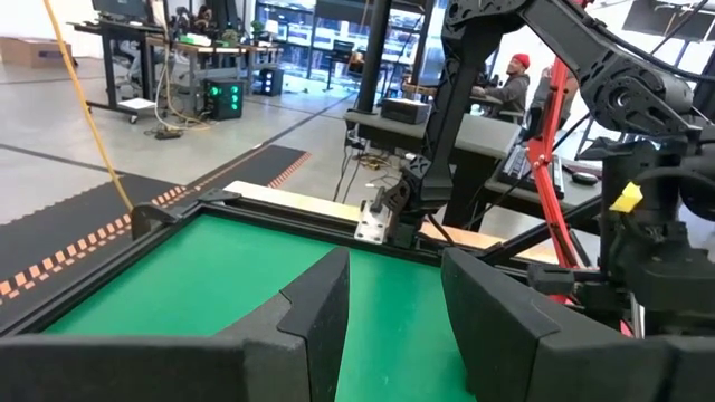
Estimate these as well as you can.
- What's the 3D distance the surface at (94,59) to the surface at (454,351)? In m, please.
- 6.586 m
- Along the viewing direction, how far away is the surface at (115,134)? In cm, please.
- 350.0 cm
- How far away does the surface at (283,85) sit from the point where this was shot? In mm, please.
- 5713 mm
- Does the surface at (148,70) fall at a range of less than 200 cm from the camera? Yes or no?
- no
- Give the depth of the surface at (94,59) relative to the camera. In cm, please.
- 517.8 cm
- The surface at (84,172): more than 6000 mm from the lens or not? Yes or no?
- no
